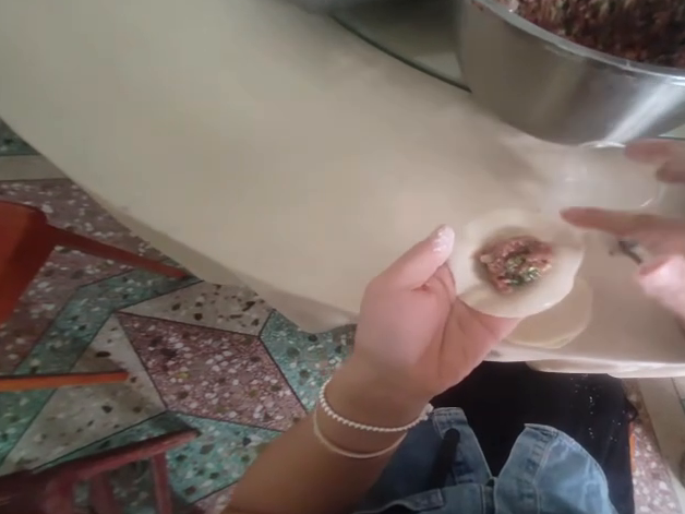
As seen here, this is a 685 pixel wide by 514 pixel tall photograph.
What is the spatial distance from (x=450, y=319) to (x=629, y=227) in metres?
0.106

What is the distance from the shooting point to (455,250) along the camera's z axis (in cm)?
17.9

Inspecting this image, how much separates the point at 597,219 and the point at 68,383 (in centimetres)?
135.5

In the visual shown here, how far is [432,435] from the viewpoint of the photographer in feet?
1.024

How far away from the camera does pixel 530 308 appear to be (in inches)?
6.36

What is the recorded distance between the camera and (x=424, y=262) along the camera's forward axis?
160 mm

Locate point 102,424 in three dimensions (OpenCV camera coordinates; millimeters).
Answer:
(-564, 559, 1068)

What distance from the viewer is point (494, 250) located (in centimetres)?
17.4

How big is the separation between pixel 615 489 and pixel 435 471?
22.4cm

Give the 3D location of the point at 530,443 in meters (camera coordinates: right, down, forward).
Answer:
(0.177, 0.246, 0.283)

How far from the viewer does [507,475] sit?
25.5cm

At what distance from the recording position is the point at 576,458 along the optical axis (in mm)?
270

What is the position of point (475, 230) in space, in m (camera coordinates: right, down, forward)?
(0.071, -0.020, 0.180)

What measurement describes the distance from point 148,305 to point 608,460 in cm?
118.6

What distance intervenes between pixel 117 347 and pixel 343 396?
44.77 inches

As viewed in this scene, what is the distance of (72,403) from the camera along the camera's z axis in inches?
43.29

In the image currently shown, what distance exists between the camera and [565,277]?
0.160m
